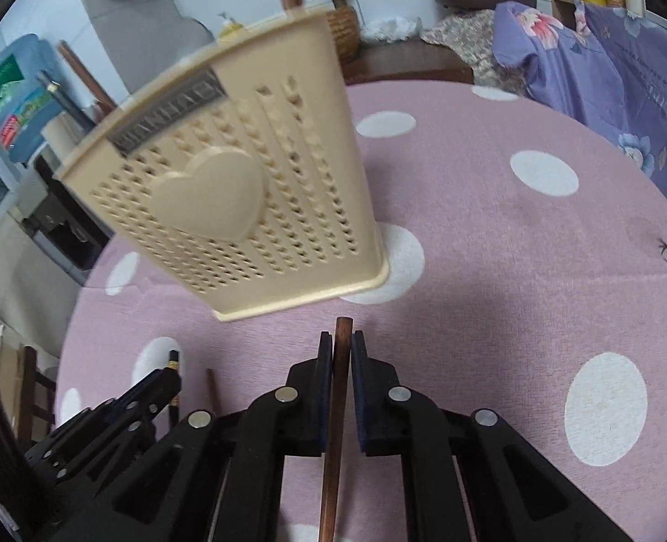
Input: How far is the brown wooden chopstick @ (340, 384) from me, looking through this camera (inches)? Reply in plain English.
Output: About 4.8 inches.
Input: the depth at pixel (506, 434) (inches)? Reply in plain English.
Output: The camera is 2.1 inches from pixel (506, 434).
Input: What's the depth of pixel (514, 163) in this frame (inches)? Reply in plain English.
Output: The depth is 8.3 inches.
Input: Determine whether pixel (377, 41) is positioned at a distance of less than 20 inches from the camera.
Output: no
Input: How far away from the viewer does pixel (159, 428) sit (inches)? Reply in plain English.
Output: Estimated at 6.3 inches.
